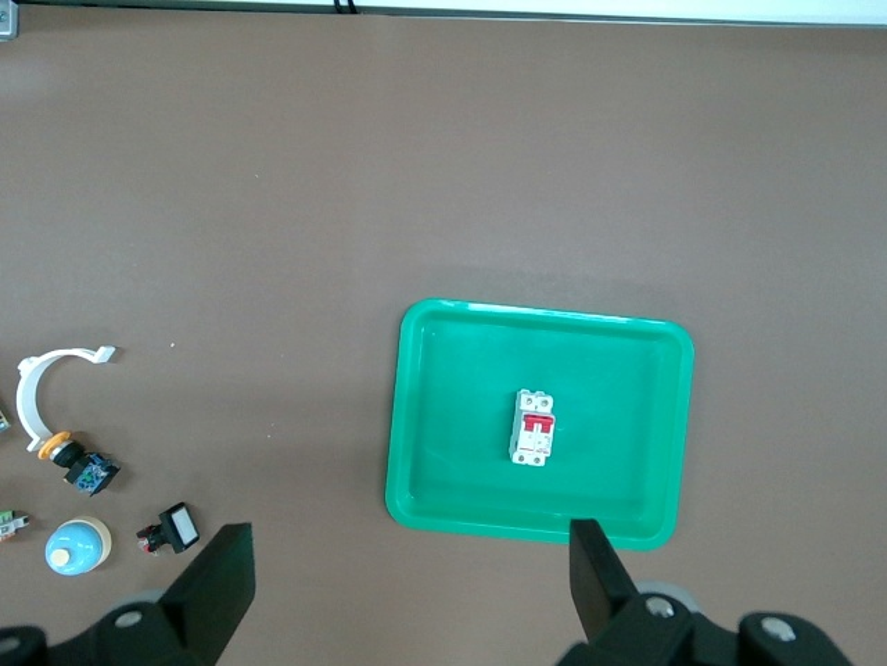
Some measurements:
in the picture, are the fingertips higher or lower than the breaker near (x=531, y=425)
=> In the picture, the fingertips appear lower than the breaker near (x=531, y=425).
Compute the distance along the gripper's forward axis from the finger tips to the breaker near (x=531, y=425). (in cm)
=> About 39.6cm along the axis.
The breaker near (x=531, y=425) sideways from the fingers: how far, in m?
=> Estimate: 0.104m right.
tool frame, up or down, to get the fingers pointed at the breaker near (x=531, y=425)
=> You'd move down.
